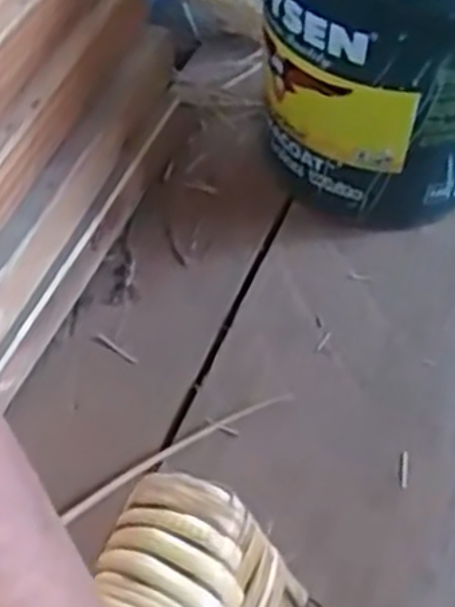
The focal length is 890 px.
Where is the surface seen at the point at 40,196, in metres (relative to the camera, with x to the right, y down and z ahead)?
(-0.162, -0.093, 0.763)

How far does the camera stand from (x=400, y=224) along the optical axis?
0.955 metres

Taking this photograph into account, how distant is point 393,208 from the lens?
0.934 meters

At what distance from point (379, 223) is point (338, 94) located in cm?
17.4

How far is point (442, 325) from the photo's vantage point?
89.8cm

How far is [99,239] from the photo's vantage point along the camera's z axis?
0.860m

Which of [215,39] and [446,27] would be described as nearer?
[446,27]

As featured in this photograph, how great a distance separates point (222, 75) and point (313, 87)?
13.15 inches

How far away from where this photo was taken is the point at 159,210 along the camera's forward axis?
0.990 meters

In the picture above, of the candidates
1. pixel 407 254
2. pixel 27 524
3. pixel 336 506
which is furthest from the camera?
pixel 407 254

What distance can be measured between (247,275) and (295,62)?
0.718ft

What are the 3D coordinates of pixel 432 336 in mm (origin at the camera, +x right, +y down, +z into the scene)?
(204, 32, 890)

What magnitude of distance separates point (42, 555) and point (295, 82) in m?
0.710

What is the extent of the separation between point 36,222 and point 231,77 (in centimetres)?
49.4

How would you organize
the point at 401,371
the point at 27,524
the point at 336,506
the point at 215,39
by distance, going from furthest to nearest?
1. the point at 215,39
2. the point at 401,371
3. the point at 336,506
4. the point at 27,524

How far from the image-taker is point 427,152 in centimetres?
86.8

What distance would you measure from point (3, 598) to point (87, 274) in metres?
0.658

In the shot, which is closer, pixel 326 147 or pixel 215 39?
pixel 326 147

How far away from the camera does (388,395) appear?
2.702 ft

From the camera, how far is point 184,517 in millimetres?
290

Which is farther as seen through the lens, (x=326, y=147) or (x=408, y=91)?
(x=326, y=147)

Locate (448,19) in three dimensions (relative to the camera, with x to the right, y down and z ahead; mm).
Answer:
(189, -242, 745)

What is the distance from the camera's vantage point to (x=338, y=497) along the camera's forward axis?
0.748 metres
